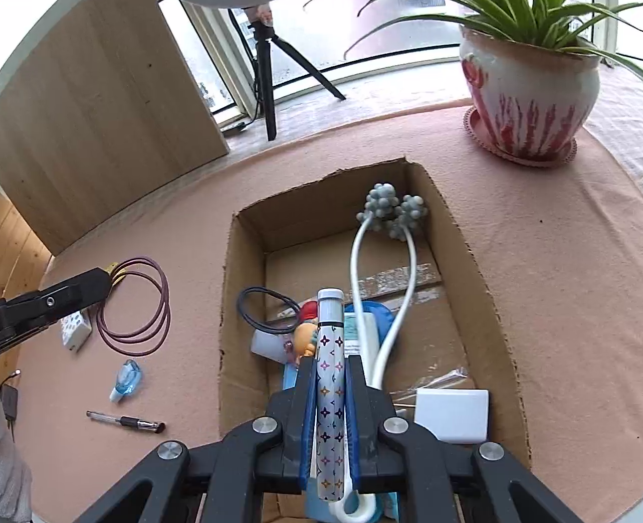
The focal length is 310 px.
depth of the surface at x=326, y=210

10.9 inches

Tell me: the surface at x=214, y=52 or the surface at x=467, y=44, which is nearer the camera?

The surface at x=467, y=44

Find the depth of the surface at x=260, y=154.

16.8 inches

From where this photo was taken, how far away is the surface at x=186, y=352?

11.0 inches

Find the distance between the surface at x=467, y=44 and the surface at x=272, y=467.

13.9 inches

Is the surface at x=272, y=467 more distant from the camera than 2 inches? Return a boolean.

True

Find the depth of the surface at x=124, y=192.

19.6 inches

